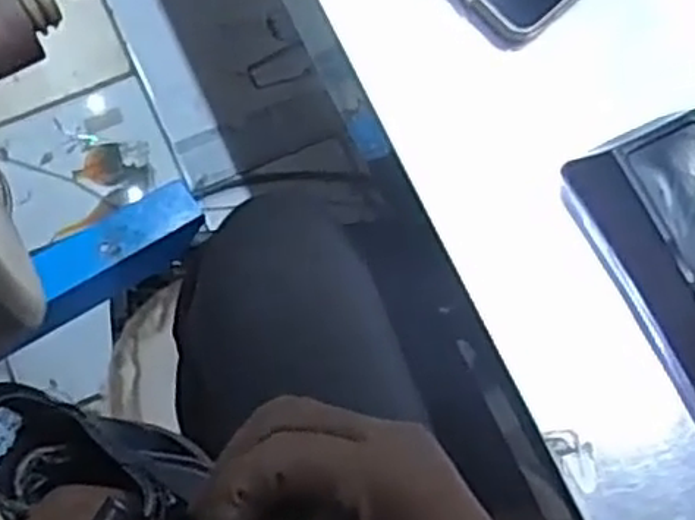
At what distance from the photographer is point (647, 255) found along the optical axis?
0.474 metres

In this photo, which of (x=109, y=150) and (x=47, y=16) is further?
(x=109, y=150)

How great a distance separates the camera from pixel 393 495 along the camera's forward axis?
0.303m

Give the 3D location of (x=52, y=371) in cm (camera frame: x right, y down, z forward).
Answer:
(-37.5, 14.1, 116.0)

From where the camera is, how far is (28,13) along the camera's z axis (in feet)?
1.337

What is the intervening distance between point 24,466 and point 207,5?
3.279 ft

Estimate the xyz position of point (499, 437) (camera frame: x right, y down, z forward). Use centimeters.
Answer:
(8.2, 9.6, 51.3)

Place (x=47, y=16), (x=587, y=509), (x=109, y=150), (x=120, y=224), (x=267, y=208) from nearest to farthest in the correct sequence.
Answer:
(x=47, y=16) → (x=587, y=509) → (x=267, y=208) → (x=120, y=224) → (x=109, y=150)

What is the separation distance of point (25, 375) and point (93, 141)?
0.322 metres

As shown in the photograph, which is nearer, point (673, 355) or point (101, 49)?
point (673, 355)

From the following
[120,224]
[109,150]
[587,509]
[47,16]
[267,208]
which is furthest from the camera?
[109,150]

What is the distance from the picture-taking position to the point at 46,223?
1.219 m

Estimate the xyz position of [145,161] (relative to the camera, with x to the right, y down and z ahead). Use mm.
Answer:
(-271, -132, 1217)

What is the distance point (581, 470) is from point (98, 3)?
1049mm

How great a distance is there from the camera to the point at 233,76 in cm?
127.8

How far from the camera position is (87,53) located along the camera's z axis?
4.171 feet

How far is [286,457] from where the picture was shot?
12.31 inches

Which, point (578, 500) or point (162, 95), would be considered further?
point (162, 95)

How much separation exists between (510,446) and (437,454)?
0.199m

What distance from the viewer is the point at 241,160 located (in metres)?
1.259

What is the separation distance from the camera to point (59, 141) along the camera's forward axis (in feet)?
4.032

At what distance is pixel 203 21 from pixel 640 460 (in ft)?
3.246

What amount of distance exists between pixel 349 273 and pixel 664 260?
0.165 metres
